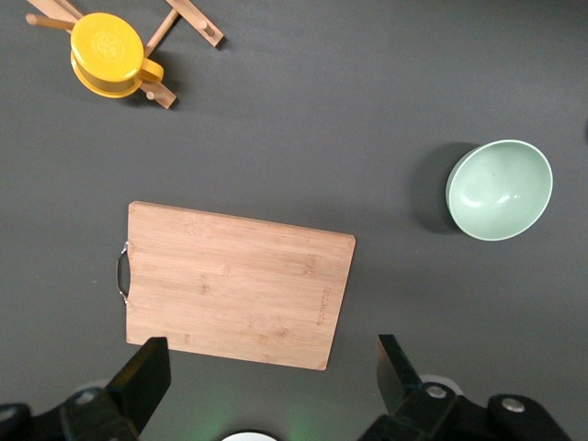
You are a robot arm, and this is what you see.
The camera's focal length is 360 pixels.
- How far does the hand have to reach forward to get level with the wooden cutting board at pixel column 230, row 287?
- Approximately 14.9 in.
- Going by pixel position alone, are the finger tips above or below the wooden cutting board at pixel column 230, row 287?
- In the photo, the finger tips are below the wooden cutting board at pixel column 230, row 287.
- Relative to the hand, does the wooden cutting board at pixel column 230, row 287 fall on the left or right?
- Left, no doubt.
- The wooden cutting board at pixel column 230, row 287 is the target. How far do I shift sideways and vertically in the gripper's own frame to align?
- Move the gripper 3.7 in left and 2.7 in down.
